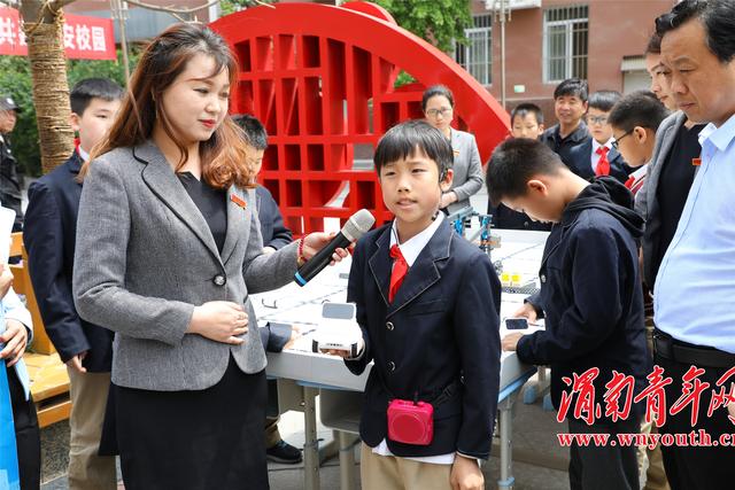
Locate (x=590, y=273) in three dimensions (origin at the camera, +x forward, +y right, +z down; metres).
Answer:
(2.15, 0.67, 0.09)

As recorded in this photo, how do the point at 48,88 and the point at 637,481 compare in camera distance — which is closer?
the point at 637,481

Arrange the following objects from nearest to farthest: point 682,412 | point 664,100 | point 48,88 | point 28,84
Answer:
point 682,412
point 664,100
point 48,88
point 28,84

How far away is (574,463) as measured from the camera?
7.98 ft

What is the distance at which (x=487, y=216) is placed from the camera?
3.33m

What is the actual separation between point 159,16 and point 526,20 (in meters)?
10.2

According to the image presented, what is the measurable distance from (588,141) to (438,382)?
3486 millimetres

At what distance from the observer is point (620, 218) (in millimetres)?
2221

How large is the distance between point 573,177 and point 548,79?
16.3 meters

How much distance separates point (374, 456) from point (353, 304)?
0.49m

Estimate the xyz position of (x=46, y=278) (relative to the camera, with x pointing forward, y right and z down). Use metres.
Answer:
(2.43, -1.09, 0.11)

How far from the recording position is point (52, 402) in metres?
3.39

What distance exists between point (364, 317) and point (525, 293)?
129 centimetres

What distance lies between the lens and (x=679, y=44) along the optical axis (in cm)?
175

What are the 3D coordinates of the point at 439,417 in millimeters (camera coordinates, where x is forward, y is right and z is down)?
(1883, 189, 455)

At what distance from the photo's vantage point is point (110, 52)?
426 inches

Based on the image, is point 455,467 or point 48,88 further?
point 48,88

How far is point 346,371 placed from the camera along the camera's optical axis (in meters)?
2.29

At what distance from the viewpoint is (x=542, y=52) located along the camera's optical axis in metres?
17.7

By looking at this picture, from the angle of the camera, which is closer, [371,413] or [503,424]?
[371,413]

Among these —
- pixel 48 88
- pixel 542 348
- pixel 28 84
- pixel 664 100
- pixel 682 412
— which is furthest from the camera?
pixel 28 84

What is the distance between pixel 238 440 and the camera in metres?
1.92

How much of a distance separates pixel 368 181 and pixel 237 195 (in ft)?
9.60
